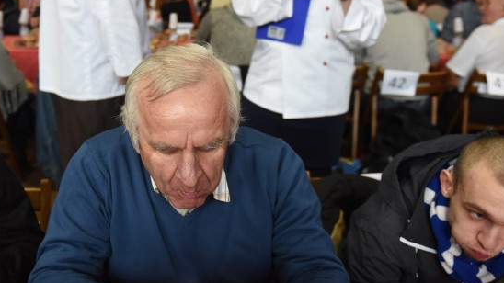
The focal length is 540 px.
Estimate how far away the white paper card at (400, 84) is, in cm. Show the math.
Edges: (380, 83), (417, 83)
Actual span ≈ 26.6 cm
Apparent span = 417 - 380 = 37 px
Distance = focal length × actual span / apparent span = 540 × 26.6 / 37 = 388.2 cm
